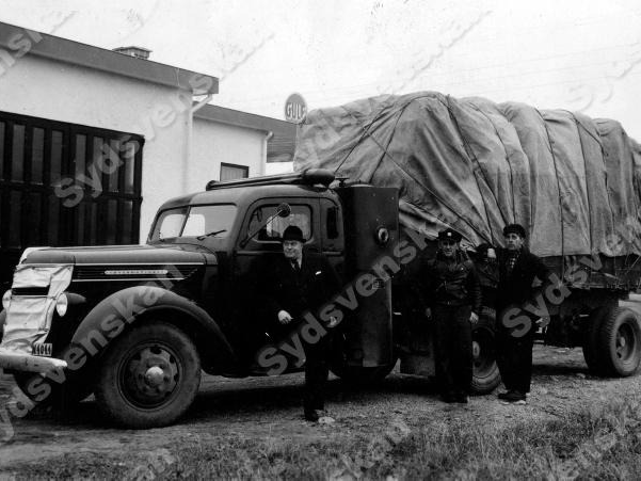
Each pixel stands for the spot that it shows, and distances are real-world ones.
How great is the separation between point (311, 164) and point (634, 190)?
4480 millimetres

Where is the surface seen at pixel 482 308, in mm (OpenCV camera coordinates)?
(1740, 733, 8547)

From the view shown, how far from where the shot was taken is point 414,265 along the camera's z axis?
825 centimetres

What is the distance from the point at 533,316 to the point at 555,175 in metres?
2.24

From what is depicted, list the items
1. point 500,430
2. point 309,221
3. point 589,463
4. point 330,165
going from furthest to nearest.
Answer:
point 330,165 > point 309,221 > point 500,430 > point 589,463

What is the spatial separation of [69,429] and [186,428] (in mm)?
926

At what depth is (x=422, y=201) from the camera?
8525mm

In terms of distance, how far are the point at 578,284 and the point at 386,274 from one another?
2.97 metres

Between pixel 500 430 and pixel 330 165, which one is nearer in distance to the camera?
pixel 500 430

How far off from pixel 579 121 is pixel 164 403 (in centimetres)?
673

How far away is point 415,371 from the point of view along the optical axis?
27.8 ft

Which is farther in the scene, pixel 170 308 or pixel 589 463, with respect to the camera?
pixel 170 308

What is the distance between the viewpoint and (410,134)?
8706 millimetres

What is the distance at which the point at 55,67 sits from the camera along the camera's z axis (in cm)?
1219

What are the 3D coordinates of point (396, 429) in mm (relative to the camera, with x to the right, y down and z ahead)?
(630, 1569, 6629)

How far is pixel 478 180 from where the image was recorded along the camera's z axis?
349 inches

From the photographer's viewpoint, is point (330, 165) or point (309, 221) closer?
point (309, 221)

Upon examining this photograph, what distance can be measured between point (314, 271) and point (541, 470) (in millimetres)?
2867

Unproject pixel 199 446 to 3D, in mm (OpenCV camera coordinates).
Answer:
(-852, 1456, 5661)

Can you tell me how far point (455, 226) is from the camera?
848cm

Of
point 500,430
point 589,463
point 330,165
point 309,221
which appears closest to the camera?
point 589,463

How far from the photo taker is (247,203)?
7428 millimetres

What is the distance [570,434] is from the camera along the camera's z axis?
6161 millimetres
